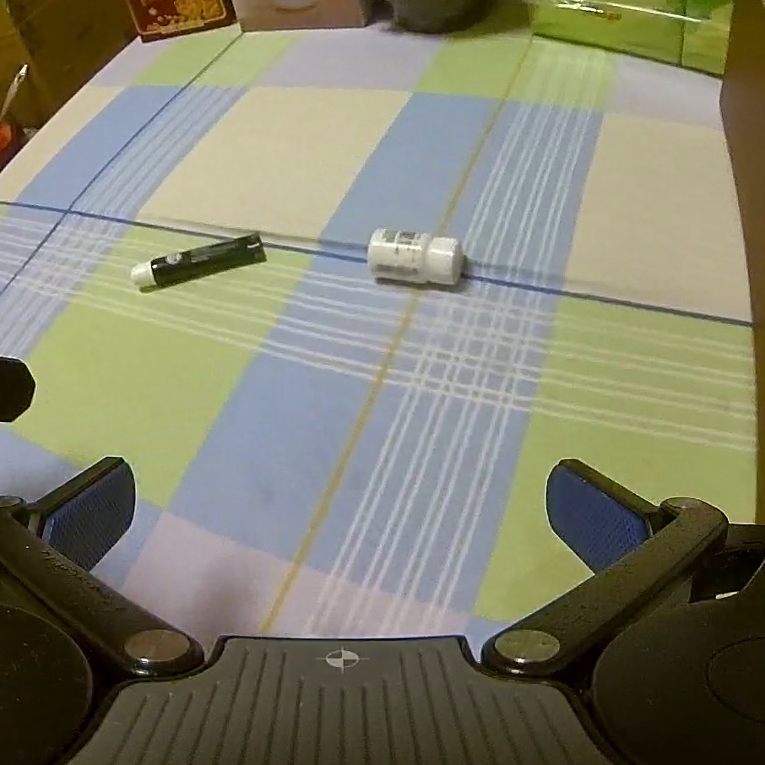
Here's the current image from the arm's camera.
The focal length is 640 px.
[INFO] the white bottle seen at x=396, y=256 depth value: 0.337 m
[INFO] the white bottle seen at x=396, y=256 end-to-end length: 0.051 m
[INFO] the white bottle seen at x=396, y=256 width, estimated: 0.027 m
